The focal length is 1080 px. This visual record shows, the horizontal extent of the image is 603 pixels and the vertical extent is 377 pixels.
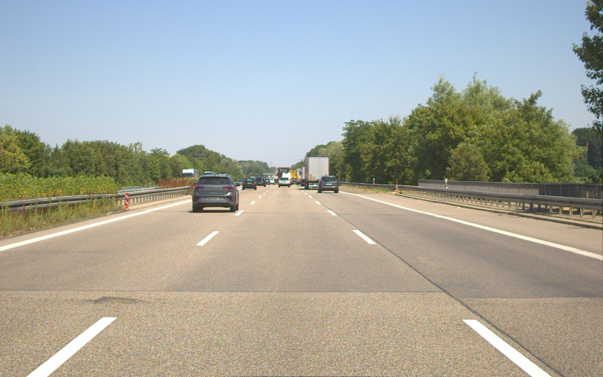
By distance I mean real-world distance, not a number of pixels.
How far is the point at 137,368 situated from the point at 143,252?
12.9 m

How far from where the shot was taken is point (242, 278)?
15995 millimetres

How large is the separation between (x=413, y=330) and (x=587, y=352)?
1.89 meters

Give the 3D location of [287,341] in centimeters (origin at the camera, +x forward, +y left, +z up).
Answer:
(1005, 11, -145)

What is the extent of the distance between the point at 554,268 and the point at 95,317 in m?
9.02

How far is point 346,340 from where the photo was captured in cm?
1008

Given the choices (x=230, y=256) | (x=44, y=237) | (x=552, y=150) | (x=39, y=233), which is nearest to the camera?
(x=230, y=256)

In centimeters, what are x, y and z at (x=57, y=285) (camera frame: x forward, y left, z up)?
(1485, 333, -138)

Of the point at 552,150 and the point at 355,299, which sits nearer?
the point at 355,299

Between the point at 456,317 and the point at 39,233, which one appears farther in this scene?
the point at 39,233

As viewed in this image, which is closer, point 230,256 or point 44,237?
point 230,256

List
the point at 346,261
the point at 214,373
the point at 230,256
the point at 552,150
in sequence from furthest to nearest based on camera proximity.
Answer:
the point at 552,150
the point at 230,256
the point at 346,261
the point at 214,373

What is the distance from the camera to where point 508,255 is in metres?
20.6

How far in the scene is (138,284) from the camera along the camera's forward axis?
49.5 feet

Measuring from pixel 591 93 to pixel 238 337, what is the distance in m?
32.7

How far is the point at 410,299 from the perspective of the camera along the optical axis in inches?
526

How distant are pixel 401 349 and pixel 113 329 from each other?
2924 millimetres

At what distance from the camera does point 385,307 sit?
41.6 ft

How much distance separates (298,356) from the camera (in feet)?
29.9

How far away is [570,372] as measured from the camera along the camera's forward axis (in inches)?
335

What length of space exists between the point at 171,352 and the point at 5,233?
710 inches

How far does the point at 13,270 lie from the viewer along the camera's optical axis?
17.2m

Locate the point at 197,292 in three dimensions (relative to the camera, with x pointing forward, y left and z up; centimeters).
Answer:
(1409, 134, -141)
